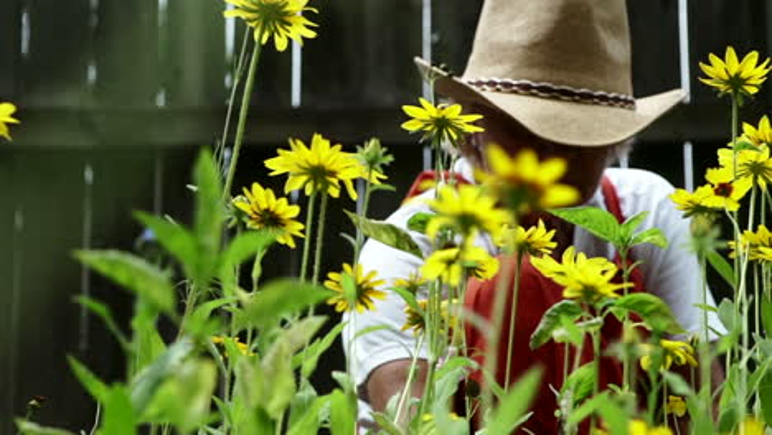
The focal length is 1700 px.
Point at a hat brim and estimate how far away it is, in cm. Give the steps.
Pixel: (561, 111)
Opposite edges: (423, 74), (667, 111)
Size in the image = sqrt((667 - 423)^2 + (111 - 74)^2) = 247 px
Physical size ≈ 29.4 cm
Depth = focal length * physical size / size in the image = 1700 * 29.4 / 247 = 202.3 cm
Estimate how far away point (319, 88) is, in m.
2.717
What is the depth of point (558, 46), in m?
2.097
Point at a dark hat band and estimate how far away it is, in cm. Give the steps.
Pixel: (553, 91)
Opposite edges: (466, 81), (634, 102)
Size in the image = sqrt((634 - 466)^2 + (102 - 81)^2) = 169 px
Physical size ≈ 20.7 cm
Depth = focal length * physical size / size in the image = 1700 * 20.7 / 169 = 208.2 cm
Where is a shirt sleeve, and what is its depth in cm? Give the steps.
Pixel: (673, 259)
Opposite edges: (632, 170), (710, 338)
Size in the image = sqrt((710 - 632)^2 + (338 - 170)^2) = 185 px
Physical size ≈ 24.9 cm
Depth = focal length * physical size / size in the image = 1700 * 24.9 / 185 = 228.8 cm
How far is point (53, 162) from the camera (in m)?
2.632
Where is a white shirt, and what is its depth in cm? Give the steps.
Pixel: (654, 266)
Opposite edges: (343, 318), (687, 236)
Size in the image = sqrt((687 - 343)^2 + (318 - 236)^2) = 354 px
Physical size ≈ 47.2 cm
Depth = focal length * physical size / size in the image = 1700 * 47.2 / 354 = 226.7 cm
